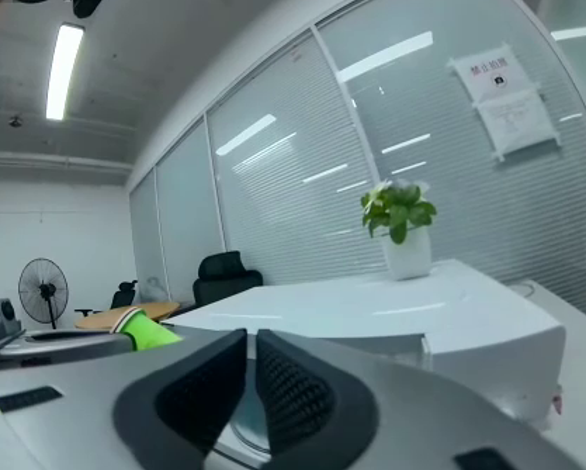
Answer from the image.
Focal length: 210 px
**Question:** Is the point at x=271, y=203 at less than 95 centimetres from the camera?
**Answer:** No.

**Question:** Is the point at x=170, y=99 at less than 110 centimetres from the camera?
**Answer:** No.

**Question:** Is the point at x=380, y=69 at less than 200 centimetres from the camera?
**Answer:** Yes.

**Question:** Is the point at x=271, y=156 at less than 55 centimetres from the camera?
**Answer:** No.

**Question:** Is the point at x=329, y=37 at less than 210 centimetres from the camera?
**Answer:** Yes.

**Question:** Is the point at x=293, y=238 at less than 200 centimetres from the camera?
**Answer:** Yes.

